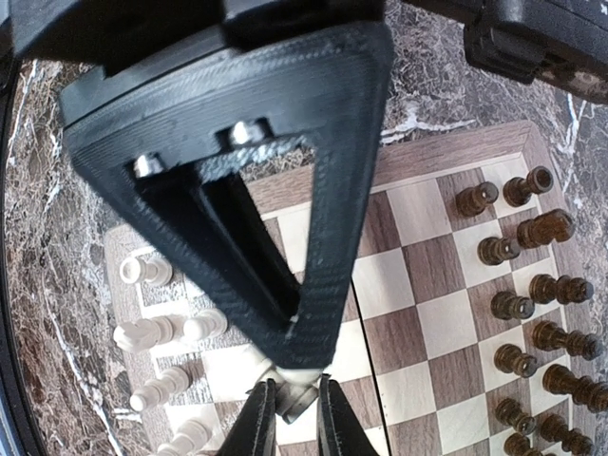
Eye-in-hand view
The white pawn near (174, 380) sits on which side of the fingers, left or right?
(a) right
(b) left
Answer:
b
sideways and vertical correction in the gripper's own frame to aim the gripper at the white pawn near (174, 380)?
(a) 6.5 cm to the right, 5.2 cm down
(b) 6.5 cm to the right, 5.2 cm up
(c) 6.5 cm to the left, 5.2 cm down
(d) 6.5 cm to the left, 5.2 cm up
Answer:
c
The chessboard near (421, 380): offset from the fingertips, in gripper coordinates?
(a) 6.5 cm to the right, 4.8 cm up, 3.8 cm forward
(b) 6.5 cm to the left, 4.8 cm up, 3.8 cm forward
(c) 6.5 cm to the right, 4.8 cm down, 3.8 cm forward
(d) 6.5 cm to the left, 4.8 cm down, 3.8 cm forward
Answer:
c
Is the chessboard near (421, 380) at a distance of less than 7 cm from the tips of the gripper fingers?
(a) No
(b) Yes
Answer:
a
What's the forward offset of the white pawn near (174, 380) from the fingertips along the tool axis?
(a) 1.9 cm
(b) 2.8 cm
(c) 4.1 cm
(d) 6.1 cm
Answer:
c
